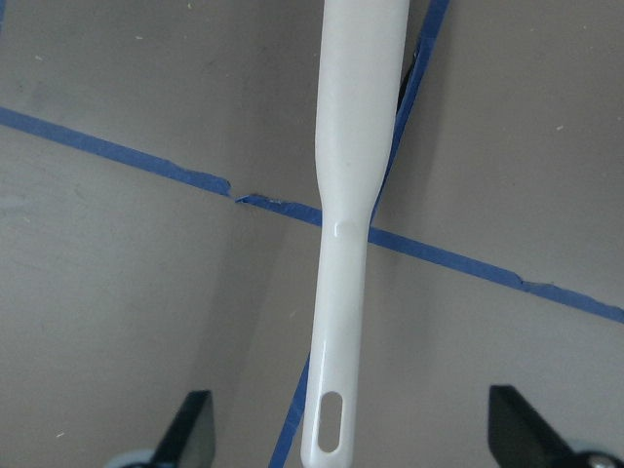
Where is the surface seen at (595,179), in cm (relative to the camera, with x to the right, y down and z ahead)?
(15.3, -3.0, 24.5)

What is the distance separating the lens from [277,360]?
271mm

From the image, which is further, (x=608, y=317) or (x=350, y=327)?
(x=608, y=317)

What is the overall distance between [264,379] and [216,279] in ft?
0.225

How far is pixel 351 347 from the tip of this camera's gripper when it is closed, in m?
0.026

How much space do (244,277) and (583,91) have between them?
8.16 inches

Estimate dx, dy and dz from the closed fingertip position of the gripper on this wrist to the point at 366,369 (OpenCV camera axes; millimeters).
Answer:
(19, 22, 110)

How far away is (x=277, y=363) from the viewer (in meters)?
0.271

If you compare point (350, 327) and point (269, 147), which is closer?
point (350, 327)

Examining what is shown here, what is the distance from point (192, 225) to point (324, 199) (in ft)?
0.299

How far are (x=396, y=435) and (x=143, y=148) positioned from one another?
0.741 feet

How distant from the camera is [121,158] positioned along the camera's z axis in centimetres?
24.5

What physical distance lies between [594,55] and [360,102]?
13.8cm

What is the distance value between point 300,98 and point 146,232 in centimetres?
11.3

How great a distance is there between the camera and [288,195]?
0.249m

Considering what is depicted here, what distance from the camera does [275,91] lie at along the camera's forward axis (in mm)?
237

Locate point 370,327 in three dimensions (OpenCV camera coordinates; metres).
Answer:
(0.033, 0.054, 0.265)

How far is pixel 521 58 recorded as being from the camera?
0.758 ft

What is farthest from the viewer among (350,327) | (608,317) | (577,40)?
(608,317)

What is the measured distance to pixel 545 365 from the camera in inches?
10.59

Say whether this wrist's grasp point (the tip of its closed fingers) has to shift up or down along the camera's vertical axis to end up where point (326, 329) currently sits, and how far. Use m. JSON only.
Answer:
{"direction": "up", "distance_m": 0.020}

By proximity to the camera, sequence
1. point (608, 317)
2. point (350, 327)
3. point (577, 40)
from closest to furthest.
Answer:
point (350, 327) < point (577, 40) < point (608, 317)

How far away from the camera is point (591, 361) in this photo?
10.55 inches

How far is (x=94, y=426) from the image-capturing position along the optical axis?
282 millimetres

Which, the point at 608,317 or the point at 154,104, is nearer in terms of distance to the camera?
the point at 154,104

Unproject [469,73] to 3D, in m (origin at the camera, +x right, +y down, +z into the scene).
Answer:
(0.080, -0.083, 0.233)

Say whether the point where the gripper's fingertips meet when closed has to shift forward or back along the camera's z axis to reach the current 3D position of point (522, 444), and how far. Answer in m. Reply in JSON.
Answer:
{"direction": "back", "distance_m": 0.039}
